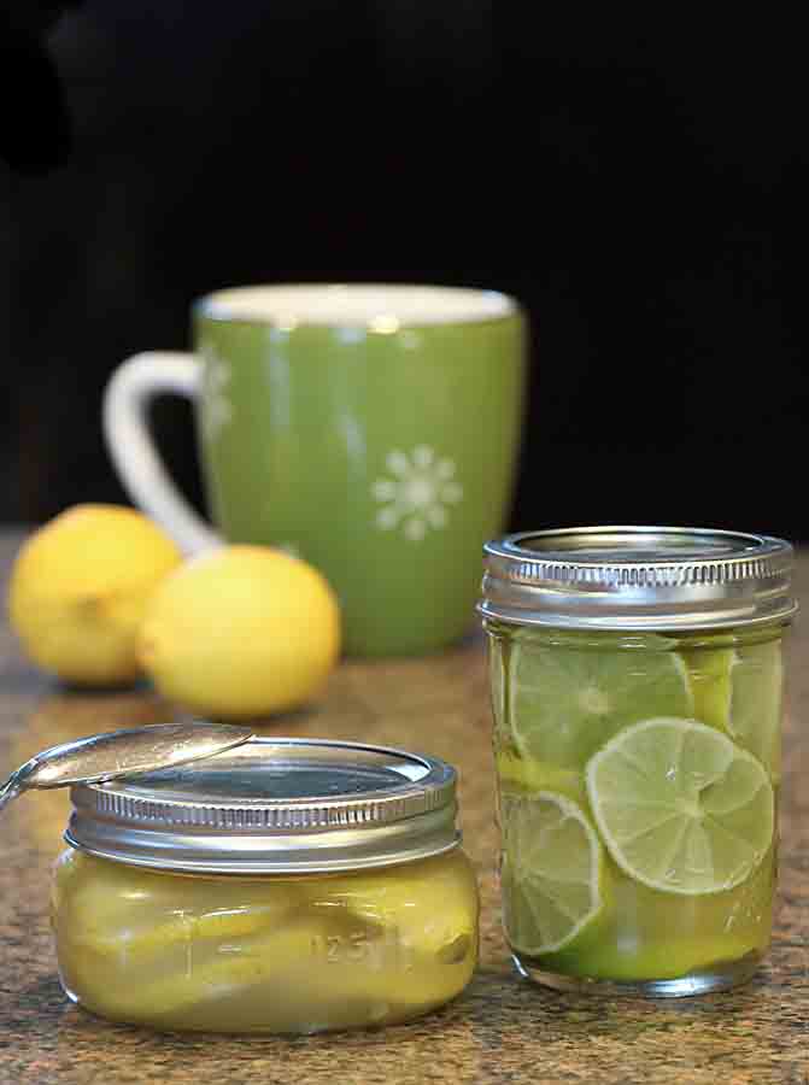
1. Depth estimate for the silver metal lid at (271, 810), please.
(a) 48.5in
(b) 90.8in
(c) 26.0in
(c) 26.0in
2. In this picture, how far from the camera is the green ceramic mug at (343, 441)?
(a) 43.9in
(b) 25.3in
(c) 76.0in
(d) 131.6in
(a) 43.9in
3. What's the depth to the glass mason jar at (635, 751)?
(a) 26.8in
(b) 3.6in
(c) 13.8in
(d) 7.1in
(a) 26.8in
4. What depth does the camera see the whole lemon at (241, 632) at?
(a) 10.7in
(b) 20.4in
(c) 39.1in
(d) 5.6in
(c) 39.1in
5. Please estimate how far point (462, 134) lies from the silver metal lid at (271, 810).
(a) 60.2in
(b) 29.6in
(b) 29.6in
